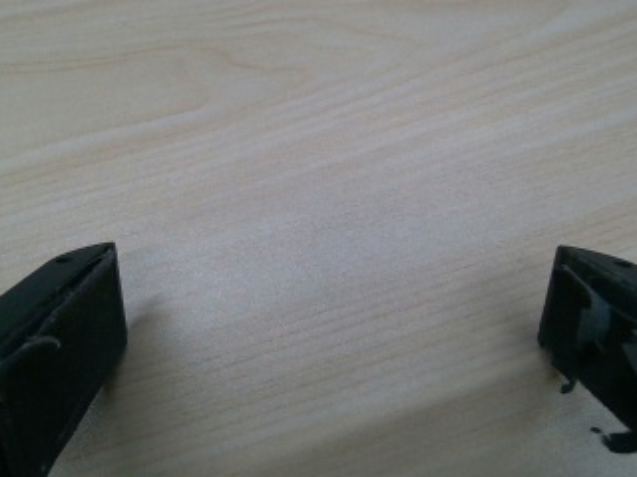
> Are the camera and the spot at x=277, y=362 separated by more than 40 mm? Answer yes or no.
Yes
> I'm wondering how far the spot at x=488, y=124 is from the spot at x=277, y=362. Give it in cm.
8.9
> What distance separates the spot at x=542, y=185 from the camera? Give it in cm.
11.8
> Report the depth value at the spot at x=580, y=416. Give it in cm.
9.3
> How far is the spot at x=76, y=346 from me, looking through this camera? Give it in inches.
2.7
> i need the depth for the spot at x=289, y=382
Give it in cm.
9.3
